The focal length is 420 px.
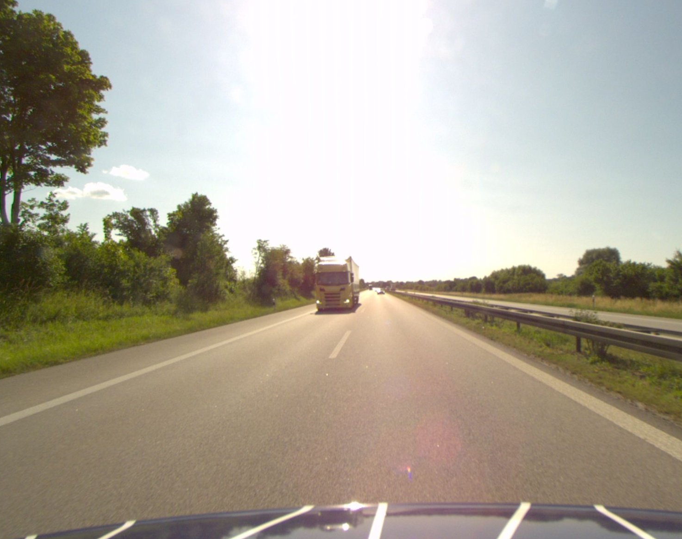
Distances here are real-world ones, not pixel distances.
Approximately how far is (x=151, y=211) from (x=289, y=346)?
2293 cm

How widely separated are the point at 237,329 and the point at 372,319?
21.5 ft

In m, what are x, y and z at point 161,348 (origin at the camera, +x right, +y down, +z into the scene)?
(-5.29, 2.42, 13.15)

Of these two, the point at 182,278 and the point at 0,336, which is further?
the point at 182,278

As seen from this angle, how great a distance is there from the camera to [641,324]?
16.9 m

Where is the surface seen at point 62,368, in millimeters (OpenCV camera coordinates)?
(-6446, 2347, 10504)

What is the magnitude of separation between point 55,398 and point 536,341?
10444mm

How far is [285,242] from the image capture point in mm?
70190

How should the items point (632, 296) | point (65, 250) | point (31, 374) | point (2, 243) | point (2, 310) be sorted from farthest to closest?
point (632, 296), point (65, 250), point (2, 243), point (2, 310), point (31, 374)

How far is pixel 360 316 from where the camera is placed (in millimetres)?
23327

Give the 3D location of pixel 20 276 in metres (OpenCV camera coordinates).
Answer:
(-10.64, 0.31, 15.41)

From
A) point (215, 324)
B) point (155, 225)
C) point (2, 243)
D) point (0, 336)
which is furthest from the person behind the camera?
point (155, 225)

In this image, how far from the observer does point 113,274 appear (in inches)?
821

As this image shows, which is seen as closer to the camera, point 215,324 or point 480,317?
point 480,317

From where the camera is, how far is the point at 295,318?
79.1 ft

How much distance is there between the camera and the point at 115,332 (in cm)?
1739

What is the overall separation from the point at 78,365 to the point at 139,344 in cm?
340

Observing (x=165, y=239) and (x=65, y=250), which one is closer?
(x=65, y=250)

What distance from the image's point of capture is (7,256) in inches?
608

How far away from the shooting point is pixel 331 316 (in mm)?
24728

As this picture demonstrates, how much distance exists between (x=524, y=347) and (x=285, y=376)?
594 cm

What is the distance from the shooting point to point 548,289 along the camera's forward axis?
60.6 meters

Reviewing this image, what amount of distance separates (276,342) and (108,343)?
5.51 m
